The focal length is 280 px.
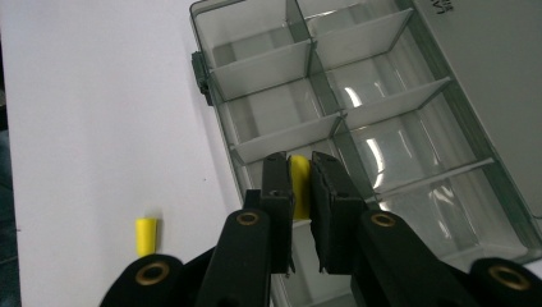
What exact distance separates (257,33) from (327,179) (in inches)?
6.70

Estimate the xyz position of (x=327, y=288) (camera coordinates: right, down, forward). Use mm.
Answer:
(34, 81, 166)

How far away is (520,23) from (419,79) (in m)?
0.087

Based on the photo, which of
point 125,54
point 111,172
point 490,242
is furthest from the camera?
point 125,54

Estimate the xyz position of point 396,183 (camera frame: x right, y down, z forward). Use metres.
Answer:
(0.082, 0.020, 0.179)

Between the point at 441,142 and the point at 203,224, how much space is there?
0.543 feet

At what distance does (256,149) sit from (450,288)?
0.413 feet

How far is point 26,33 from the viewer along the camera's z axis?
22.7 cm

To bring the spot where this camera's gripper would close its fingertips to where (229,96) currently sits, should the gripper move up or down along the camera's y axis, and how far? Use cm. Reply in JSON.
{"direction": "up", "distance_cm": 4.6}

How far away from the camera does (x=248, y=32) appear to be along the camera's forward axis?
0.683ft

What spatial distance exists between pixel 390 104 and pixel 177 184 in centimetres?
14.5

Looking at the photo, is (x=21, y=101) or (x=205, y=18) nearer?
(x=205, y=18)

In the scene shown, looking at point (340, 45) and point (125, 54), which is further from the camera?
point (125, 54)

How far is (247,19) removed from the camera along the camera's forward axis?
0.636 ft

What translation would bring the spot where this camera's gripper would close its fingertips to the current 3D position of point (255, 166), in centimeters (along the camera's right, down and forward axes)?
(-1.9, 0.3, 7.6)

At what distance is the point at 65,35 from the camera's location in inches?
8.84

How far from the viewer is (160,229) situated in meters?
0.182

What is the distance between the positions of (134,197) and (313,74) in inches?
5.72

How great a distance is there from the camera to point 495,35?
0.198m

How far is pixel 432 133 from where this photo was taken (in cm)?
18.5

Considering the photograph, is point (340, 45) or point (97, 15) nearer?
point (340, 45)

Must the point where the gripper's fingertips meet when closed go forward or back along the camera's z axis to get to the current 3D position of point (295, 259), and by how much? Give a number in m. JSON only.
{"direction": "forward", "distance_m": 0.059}

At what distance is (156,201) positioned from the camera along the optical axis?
0.187 meters

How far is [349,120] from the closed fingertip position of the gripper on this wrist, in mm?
71

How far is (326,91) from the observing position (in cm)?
16.4

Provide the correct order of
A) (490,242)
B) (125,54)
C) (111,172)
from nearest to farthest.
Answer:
1. (490,242)
2. (111,172)
3. (125,54)

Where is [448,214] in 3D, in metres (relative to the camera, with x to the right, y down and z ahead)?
(0.110, 0.038, 0.172)
